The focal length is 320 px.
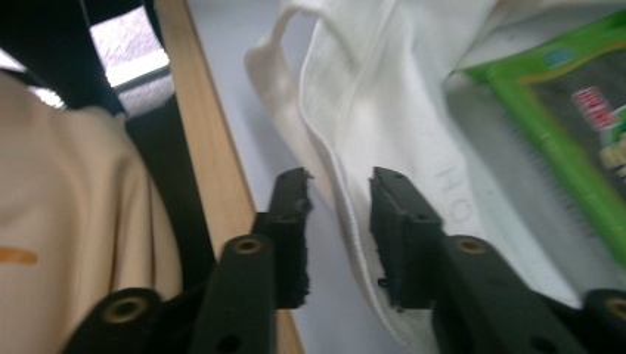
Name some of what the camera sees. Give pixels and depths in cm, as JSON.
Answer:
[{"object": "packet", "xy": [583, 124], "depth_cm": 14.8}]

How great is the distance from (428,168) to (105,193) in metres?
0.255

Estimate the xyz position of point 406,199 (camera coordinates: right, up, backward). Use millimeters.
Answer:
(25, -6, -85)

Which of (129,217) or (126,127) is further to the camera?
(126,127)

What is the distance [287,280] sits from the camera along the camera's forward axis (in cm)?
8.1

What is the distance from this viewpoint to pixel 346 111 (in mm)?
154

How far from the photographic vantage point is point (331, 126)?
0.151 meters

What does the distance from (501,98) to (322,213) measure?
107 millimetres

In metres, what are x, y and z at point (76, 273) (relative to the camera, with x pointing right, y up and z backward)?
(-0.162, -0.066, -0.218)

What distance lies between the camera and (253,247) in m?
0.072

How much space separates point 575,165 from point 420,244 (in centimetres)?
11.2

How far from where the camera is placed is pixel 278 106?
180 millimetres

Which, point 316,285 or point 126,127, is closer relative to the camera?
point 316,285

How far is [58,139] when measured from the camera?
0.264m

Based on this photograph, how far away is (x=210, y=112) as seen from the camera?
23.6cm

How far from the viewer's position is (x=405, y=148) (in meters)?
0.134

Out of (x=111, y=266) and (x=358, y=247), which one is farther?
(x=111, y=266)

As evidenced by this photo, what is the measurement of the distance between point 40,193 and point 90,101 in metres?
0.245
